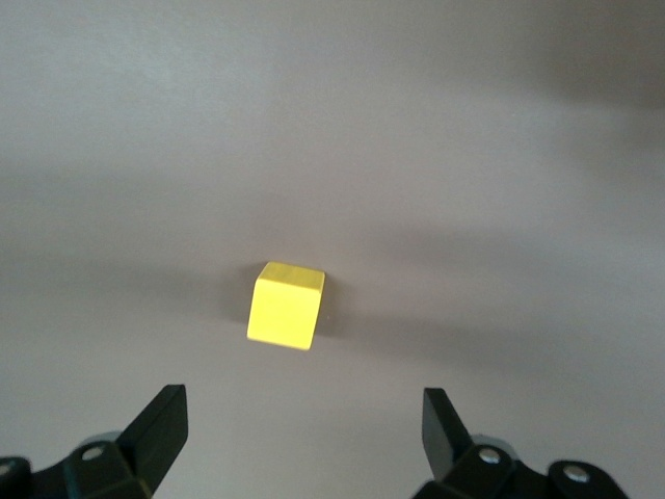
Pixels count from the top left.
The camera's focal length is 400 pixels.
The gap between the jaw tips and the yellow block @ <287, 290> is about 13.9 centimetres.
